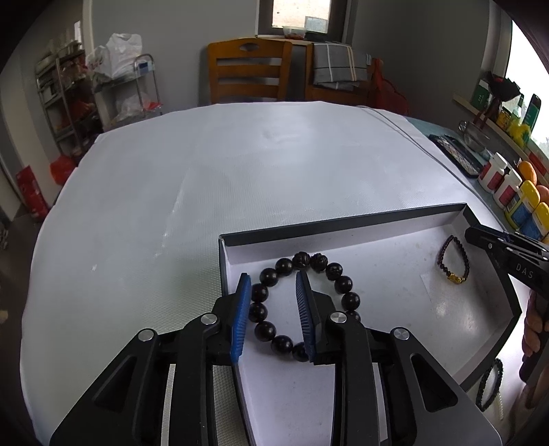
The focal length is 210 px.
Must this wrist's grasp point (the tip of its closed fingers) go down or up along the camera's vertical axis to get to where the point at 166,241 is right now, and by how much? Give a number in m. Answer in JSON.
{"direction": "up", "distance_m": 0.021}

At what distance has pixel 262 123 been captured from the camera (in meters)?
0.334

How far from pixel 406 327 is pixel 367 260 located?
2.83 inches

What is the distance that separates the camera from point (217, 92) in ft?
2.906

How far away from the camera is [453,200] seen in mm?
250

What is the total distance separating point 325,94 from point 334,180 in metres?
0.910

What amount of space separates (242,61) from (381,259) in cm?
109.6

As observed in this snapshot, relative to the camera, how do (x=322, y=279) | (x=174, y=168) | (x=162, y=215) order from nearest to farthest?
(x=322, y=279)
(x=162, y=215)
(x=174, y=168)

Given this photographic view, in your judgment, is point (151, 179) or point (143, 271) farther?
point (151, 179)

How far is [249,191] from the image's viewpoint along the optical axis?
227mm

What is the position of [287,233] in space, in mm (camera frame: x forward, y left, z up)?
(152, -9, -5)

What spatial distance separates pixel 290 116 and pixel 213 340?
1.280 ft

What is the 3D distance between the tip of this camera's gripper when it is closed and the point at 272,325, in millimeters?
31

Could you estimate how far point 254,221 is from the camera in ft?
0.661

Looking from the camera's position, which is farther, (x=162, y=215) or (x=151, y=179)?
(x=151, y=179)

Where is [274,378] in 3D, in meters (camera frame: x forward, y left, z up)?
(0.115, 0.000, -0.102)

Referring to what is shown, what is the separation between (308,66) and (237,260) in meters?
1.041

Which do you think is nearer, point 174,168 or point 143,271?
point 143,271

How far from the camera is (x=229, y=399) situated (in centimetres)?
10.5

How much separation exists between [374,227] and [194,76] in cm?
114.8

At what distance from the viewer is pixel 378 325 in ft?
0.456

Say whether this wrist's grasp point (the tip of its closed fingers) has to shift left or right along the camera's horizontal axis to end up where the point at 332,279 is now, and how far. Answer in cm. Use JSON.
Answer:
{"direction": "right", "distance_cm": 4.5}

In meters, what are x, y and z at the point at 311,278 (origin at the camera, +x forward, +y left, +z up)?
(0.165, -0.030, -0.041)

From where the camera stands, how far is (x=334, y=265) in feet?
0.521

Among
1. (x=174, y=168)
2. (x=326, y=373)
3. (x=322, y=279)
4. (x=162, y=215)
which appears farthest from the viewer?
(x=174, y=168)

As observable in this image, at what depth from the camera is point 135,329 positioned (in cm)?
12.7

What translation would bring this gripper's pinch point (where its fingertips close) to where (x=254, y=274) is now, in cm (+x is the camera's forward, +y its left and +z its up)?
(3.2, 1.5, -0.3)
